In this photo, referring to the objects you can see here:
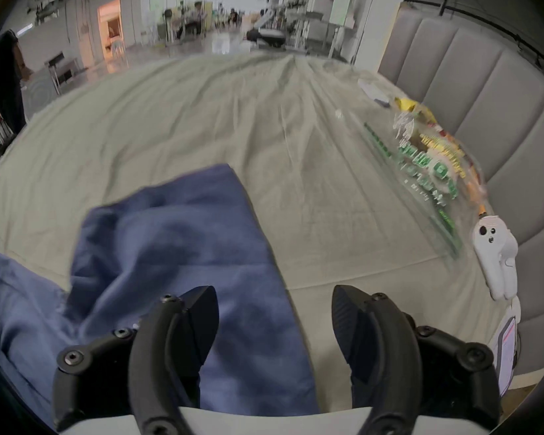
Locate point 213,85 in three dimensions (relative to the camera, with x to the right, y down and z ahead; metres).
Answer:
(-0.118, -0.261, 0.300)

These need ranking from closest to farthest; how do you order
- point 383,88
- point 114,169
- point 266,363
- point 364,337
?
point 364,337 → point 266,363 → point 114,169 → point 383,88

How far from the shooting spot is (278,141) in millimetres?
218

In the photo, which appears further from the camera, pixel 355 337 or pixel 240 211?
pixel 240 211

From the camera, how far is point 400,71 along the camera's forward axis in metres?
0.414

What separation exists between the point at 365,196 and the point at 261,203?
114mm

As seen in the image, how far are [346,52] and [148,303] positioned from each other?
3943 millimetres

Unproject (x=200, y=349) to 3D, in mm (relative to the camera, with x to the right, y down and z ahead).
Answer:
(-38, 69, 78)

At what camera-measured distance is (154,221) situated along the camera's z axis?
0.489ft

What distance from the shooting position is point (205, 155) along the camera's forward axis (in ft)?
0.646

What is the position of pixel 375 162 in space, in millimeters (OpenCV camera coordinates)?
(138, -72, 218)

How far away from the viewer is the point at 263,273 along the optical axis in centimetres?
13.7

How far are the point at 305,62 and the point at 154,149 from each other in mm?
562

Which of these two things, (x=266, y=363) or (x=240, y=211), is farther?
(x=240, y=211)

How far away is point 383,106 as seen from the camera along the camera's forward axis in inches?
12.94

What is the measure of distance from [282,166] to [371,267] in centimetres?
13.6

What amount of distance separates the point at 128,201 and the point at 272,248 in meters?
0.152

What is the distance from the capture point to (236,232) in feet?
0.488

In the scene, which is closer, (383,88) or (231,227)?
(231,227)

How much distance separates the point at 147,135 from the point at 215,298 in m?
0.237

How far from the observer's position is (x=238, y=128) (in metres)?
0.227

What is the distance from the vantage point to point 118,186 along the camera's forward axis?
16.5cm

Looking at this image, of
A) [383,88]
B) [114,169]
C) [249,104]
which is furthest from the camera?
[383,88]
